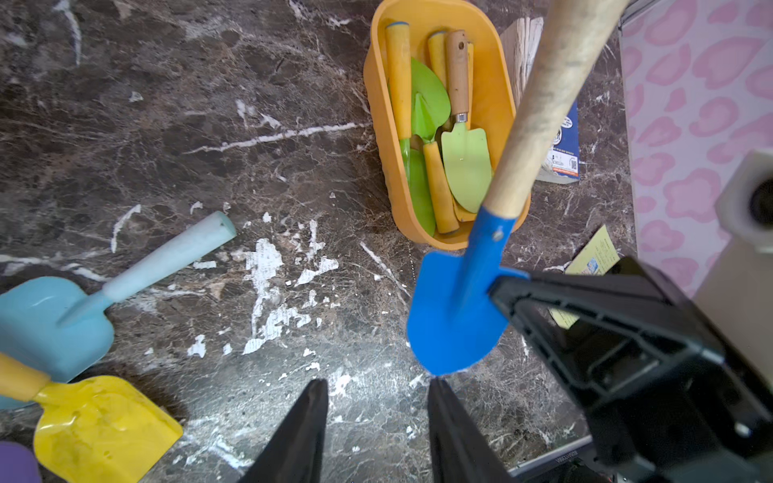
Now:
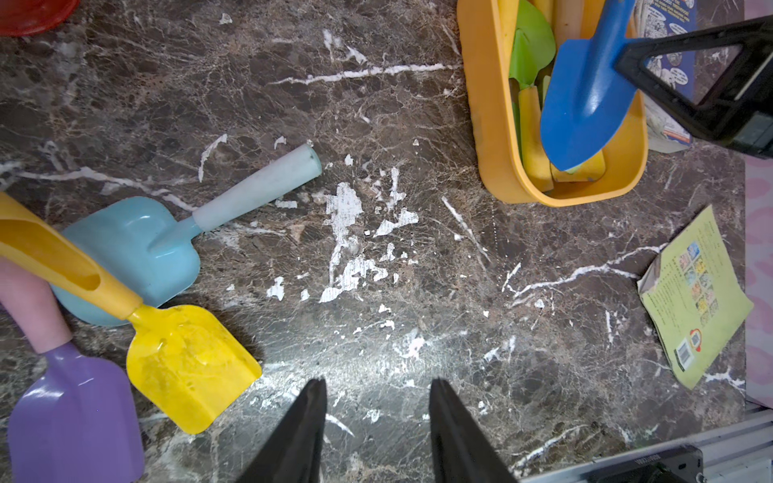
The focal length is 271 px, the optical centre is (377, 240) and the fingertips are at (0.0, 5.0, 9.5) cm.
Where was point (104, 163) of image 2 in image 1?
[7, 244]
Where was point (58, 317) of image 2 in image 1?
out of view
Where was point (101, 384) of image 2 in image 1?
out of view
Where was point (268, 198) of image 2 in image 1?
[182, 264]
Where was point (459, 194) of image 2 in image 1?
[377, 238]
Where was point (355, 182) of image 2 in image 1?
[274, 237]
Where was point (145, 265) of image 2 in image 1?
[53, 341]
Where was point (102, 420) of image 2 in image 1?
out of view
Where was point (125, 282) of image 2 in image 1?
[28, 362]
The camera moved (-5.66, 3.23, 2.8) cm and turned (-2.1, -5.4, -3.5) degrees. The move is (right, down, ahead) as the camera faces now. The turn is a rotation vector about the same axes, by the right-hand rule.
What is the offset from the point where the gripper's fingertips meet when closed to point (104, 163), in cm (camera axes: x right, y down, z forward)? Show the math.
In image 1: (7, 244)
Lens distortion: small, but non-square pixels can throw off triangulation
Depth by eye ≈ 20.2 cm
Right of the camera ≈ -20.4 cm
Down from the camera ≈ -5.4 cm
Offset = (right, down, depth) - fingertips = (-20.4, -5.4, 20.2) - (0.0, 5.0, 9.5) = (-20.4, -10.4, 10.7) cm
Between the fingers? no
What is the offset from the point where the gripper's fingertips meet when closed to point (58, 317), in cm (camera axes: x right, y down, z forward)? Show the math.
In image 1: out of view, so can't triangulate
Depth by eye ≈ 18.6 cm
Right of the camera ≈ -22.0 cm
Down from the camera ≈ 5.0 cm
Offset = (right, down, depth) - fingertips = (-22.0, 5.0, 18.6) - (0.0, 5.0, 9.5) = (-22.0, 0.0, 9.1) cm
Between the fingers? no
